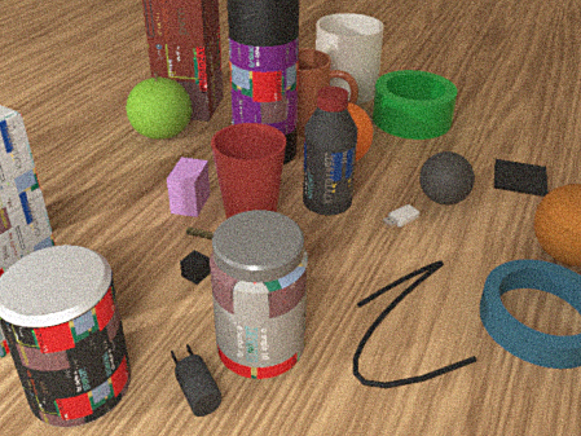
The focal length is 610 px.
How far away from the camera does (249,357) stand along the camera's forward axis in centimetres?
45.9

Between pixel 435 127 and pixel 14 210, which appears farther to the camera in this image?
pixel 435 127

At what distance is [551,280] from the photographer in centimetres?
54.6

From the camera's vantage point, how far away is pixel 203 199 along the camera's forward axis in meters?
0.648

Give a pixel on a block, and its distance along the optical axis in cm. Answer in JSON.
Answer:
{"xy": [189, 186], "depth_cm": 61.3}

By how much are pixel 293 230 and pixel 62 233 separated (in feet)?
0.943

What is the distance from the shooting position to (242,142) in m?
0.608

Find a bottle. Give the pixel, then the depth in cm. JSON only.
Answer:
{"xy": [329, 154], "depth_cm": 59.4}

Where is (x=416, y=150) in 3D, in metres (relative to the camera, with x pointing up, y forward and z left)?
(0.083, 0.743, -0.153)

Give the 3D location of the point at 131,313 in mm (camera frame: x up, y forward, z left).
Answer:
(-81, 531, 135)

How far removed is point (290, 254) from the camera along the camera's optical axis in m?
0.419

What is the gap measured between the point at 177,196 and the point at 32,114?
0.312 metres

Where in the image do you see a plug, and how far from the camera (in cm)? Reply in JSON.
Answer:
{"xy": [401, 216], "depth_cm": 62.5}

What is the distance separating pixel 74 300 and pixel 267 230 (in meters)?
0.135

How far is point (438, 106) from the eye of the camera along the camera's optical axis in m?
0.739

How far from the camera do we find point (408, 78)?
80.8 cm

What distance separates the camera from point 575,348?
476mm

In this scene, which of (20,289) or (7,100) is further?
(7,100)

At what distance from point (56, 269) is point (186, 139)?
0.372 metres
